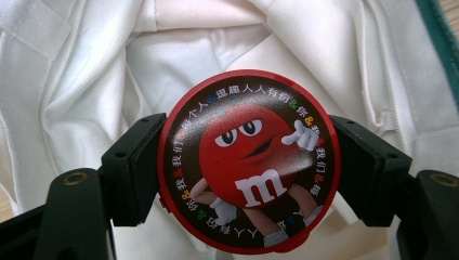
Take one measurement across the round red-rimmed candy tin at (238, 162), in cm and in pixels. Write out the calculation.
True size: about 5.8 cm
Edge pixels: (158, 162), (339, 162)
Apparent size = 339 - 158 = 181 px
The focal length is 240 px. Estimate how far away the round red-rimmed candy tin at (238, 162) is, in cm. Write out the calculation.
Distance = focal length * true size / apparent size = 240 * 5.8 / 181 = 7.7 cm
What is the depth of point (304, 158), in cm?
7.4
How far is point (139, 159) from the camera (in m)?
0.068
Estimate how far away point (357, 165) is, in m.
0.076
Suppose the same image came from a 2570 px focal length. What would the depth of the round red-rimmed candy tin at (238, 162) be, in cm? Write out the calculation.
Distance = focal length * true size / apparent size = 2570 * 5.8 / 181 = 82.4 cm
